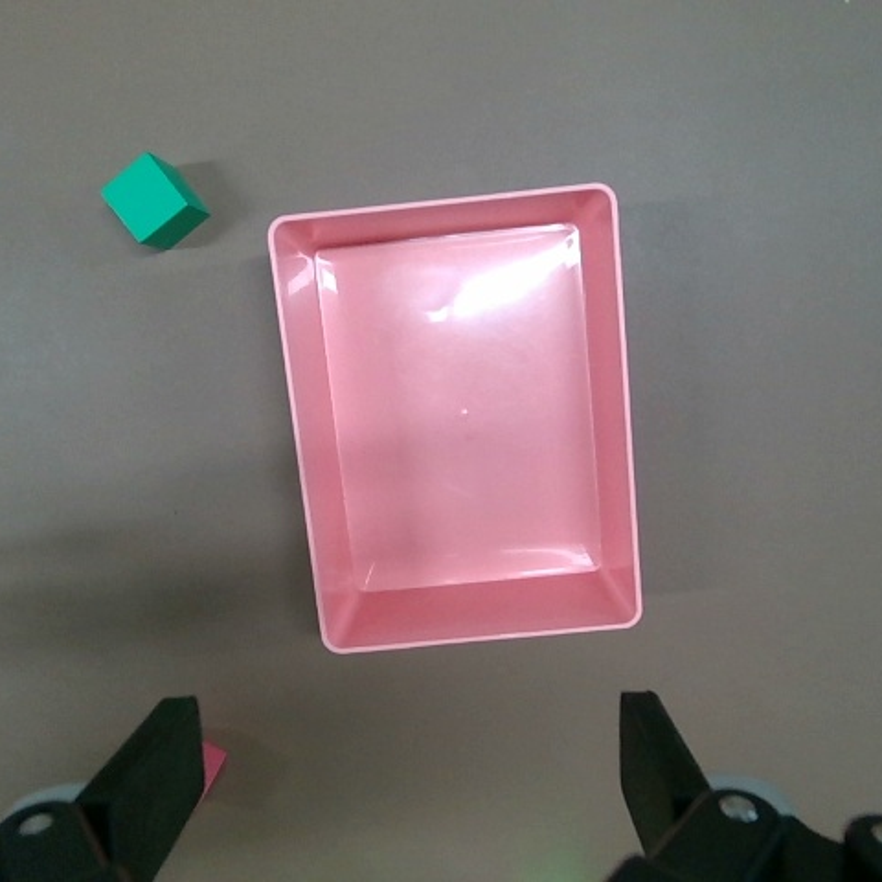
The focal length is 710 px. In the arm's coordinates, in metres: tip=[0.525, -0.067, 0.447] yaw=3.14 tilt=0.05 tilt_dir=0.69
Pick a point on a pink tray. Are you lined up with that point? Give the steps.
Pink tray: at (620, 405)
Going straight down, the gripper lands at: (460, 436)
Gap right in the picture ≈ 0.119 m
Gap up in the picture ≈ 0.033 m
Picture right, in the arm's axes = (cos(yaw), sin(yaw)) = (cos(3.14), sin(3.14)) = (-1.000, 0.002)
Picture up, in the arm's axes = (-sin(yaw), cos(yaw)) = (-0.002, -1.000)
Move = gap right × picture right + gap up × picture up = 0.119 × (-1.000, 0.002) + 0.033 × (-0.002, -1.000) = (-0.119, -0.033) m
Target = tip + move = (0.525, -0.067) + (-0.119, -0.033) = (0.406, -0.100) m
Length of the move = √((-0.119)² + (-0.033)²) = 0.123 m
Lined up (within 0.02 m)? 0.123 ≥ 0.02, so no
